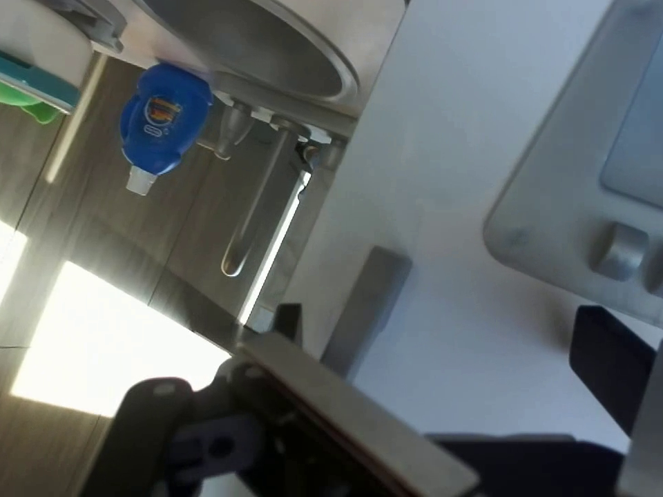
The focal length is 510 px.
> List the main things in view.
Gripper, blue bottle-shaped item, grey basin, grey bar, knob, wood-look floor
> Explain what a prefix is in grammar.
A prefix is a group of letters added to the start of a word to change its meaning.
> Say which is nearer to the lens: the blue bottle @ (x=165, y=117) or the handle @ (x=369, y=310).
the handle
> need distance the surface at (x=260, y=351) to the handle @ (x=369, y=310)
A rough figure will do. Spell it out.
five centimetres
> At what distance from the camera does the surface at (x=552, y=343) appear? A rough figure will do. Spell it out.
sixteen centimetres
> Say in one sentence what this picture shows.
It shows a close view of what looks like a toy kitchen, with a gripper in the foreground and a sunlit wood-look floor beyond.
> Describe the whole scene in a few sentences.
A dark gripper reaches over a pale surface that looks like part of a toy kitchen, with a grey handle-like bar and a panel with a knob. A round grey basin sits near the top, and a blue bottle-shaped item hangs beside it. Below is a wood-look floor with bright patches of sunlight.
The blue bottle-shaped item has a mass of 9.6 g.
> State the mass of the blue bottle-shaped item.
9.6 g
> Distance from camera: which is greater, the surface at (x=289, y=26) or the surface at (x=260, y=351)?
the surface at (x=289, y=26)
